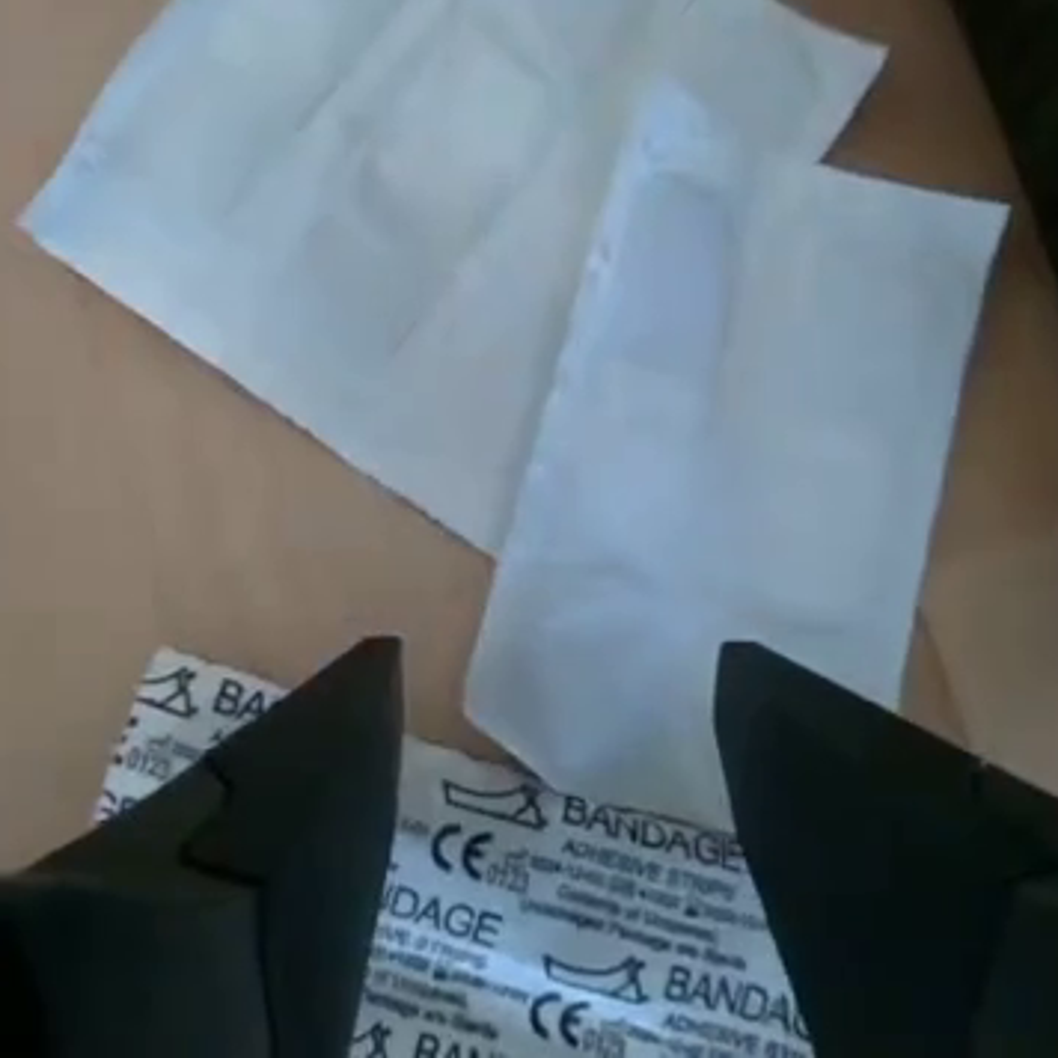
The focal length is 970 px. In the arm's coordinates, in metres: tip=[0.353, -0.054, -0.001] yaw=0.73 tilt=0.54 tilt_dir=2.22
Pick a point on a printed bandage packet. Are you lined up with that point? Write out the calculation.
Printed bandage packet: pixel (515, 851)
Where the gripper would land: (556, 683)
Gap right in the picture ≈ -0.006 m
Gap up in the picture ≈ -0.020 m
Picture right, in the arm's axes = (cos(yaw), sin(yaw)) = (cos(0.73), sin(0.73)) = (0.745, 0.667)
Picture up, in the arm's axes = (-sin(yaw), cos(yaw)) = (-0.667, 0.745)
Move = gap right × picture right + gap up × picture up = -0.006 × (0.745, 0.667) + (-0.020) × (-0.667, 0.745) = (0.009, -0.019) m
Target = tip + move = (0.353, -0.054) + (0.009, -0.019) = (0.362, -0.073) m
Length of the move = √(0.009² + (-0.019)²) = 0.021 m
Lined up (within 0.02 m)? 0.021 ≥ 0.02, so no
